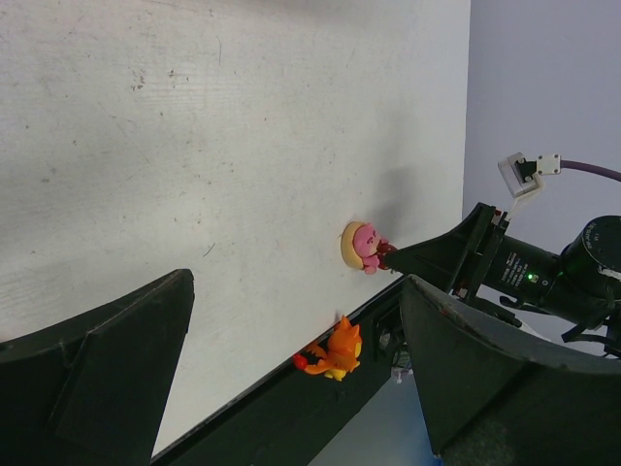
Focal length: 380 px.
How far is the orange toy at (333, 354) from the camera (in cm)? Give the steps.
Physical size ≈ 7.2 cm
Edge pixels: (310, 374), (359, 334)
Size in pixels = √((359 − 310)² + (374 − 334)²) = 63 px
Distance from the camera = focal length × physical size ÷ size in pixels = 380 × 7.2 ÷ 63 = 43.4 cm
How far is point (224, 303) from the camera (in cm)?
31.9
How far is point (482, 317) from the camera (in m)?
0.099
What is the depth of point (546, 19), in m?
0.637
